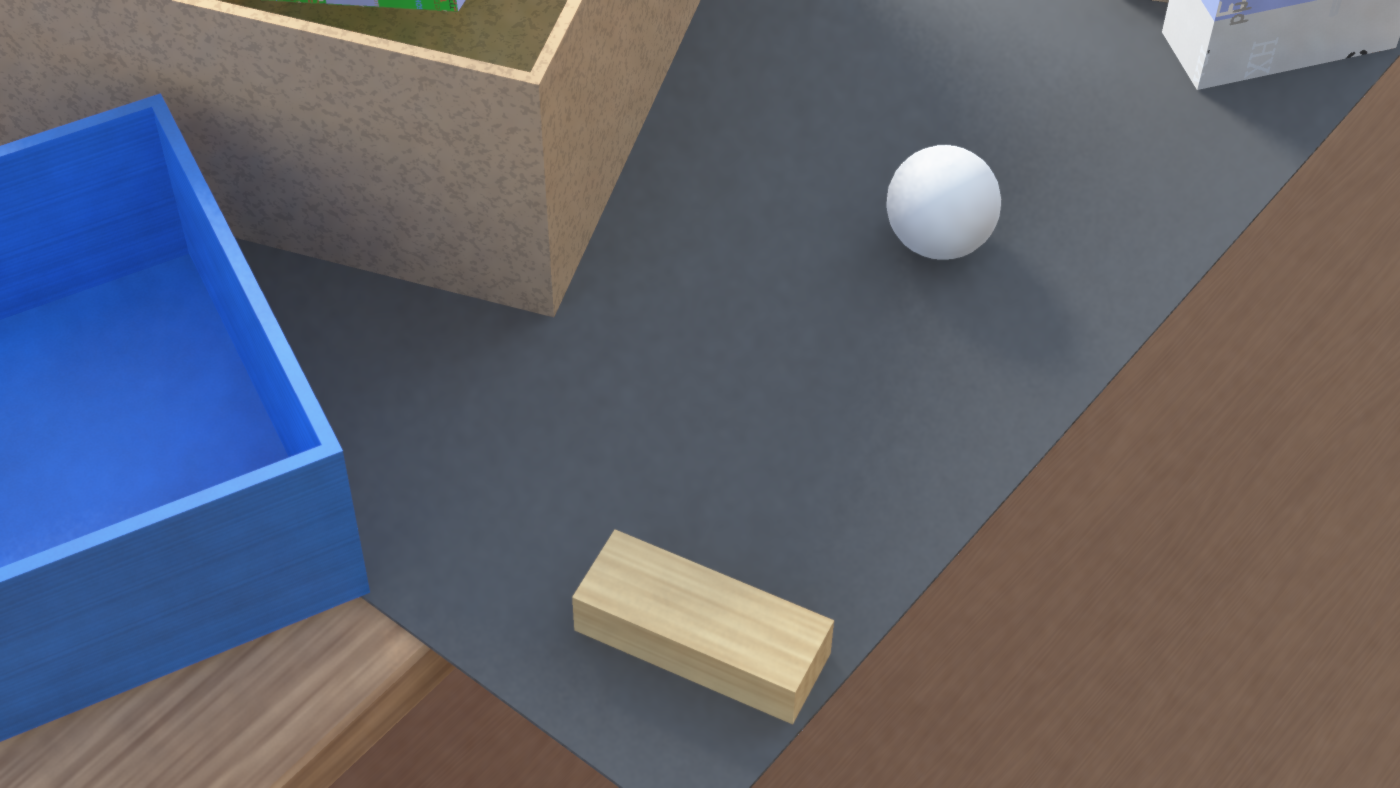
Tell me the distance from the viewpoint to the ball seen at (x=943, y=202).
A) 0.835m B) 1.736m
A
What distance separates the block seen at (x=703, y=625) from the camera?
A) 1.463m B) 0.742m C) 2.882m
B
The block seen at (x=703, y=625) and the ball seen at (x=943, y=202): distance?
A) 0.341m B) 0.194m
B
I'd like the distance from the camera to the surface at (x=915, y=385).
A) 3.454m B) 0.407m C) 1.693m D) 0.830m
D
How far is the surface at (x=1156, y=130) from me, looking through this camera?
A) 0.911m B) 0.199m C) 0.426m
A
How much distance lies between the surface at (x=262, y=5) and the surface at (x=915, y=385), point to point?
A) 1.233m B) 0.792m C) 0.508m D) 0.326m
D
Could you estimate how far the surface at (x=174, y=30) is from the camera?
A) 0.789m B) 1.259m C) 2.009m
A
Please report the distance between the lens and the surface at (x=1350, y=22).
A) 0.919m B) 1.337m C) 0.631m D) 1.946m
A
